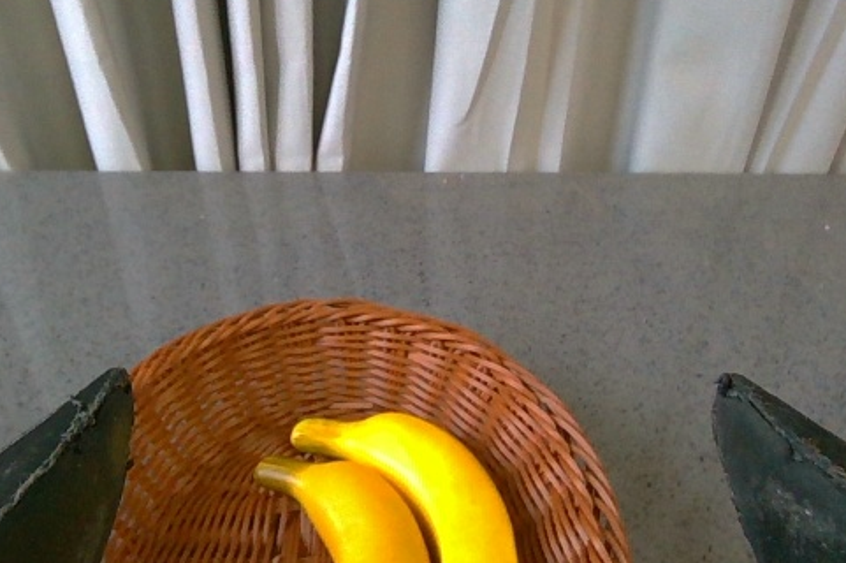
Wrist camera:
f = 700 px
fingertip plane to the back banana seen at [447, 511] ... 11.8 cm
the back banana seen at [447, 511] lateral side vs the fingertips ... right
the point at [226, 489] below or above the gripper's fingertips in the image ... below
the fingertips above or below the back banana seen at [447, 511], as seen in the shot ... above
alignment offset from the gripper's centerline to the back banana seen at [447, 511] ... right 2.5 cm, then down 17.5 cm
